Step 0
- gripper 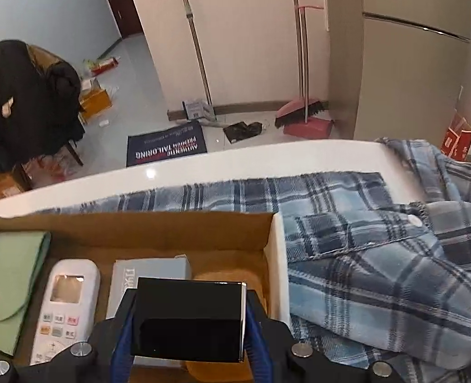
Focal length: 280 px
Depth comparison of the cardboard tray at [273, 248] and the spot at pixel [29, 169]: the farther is the spot at pixel [29, 169].
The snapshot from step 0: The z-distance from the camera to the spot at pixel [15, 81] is 0.894 metres.
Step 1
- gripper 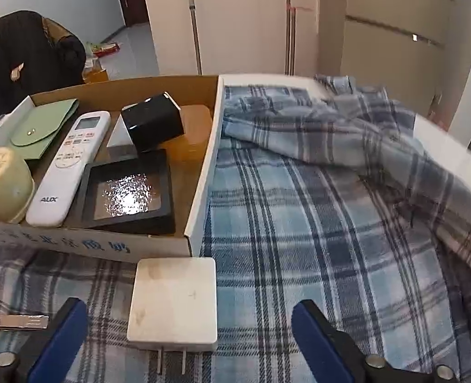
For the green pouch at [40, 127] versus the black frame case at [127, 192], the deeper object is the green pouch.
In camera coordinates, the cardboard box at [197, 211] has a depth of 0.146 metres.
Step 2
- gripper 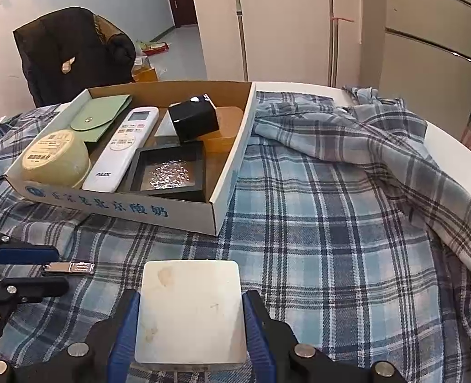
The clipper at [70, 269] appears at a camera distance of 0.190 metres.
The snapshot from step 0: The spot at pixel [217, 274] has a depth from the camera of 0.165 metres.
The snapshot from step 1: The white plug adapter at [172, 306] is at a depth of 0.129 metres.
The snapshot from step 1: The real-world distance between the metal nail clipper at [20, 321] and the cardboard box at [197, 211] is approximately 0.138 metres.
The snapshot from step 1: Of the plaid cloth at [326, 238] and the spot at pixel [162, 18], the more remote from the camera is the spot at pixel [162, 18].
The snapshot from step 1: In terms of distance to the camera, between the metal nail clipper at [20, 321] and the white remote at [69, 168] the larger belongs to the white remote.
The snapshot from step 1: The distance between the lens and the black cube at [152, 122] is 0.195 metres.
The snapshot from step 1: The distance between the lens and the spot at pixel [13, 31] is 0.871 metres.
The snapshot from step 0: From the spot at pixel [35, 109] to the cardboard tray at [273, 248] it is 1.299 metres.
